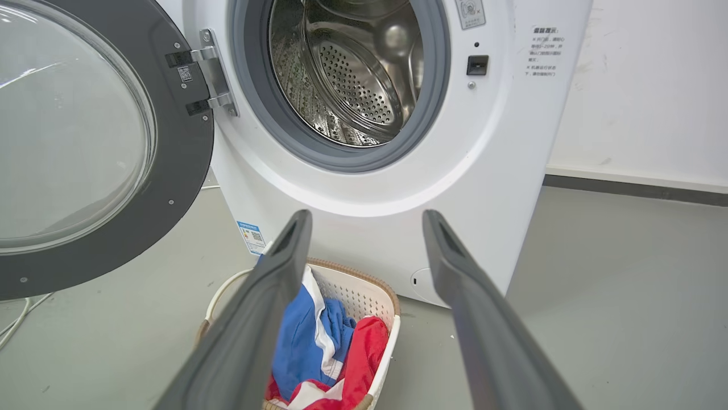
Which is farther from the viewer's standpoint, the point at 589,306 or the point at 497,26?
the point at 589,306

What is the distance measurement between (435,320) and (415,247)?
197 millimetres

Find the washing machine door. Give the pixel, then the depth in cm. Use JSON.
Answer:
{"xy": [176, 170], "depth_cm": 47.7}

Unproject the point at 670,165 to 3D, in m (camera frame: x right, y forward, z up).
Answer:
(0.894, 0.770, 0.102)

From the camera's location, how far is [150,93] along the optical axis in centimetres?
41.2

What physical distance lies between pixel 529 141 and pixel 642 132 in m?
0.733

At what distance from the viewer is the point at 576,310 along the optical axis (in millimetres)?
574

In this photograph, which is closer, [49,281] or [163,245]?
[49,281]

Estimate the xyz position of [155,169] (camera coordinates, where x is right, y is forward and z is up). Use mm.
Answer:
(-339, 455, 52)

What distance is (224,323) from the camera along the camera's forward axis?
0.066 m

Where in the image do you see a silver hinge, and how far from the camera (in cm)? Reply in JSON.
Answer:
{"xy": [212, 72], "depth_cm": 46.7}

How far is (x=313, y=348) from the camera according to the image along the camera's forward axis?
1.564 ft

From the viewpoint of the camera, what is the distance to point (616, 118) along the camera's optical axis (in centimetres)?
76.7

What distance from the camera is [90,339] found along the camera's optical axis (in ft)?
2.038

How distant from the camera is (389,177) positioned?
18.32 inches

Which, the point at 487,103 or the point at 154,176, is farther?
the point at 154,176

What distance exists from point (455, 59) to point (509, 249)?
289mm

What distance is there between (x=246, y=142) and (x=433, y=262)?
534 mm

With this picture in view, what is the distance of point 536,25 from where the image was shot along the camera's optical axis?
27.4 cm
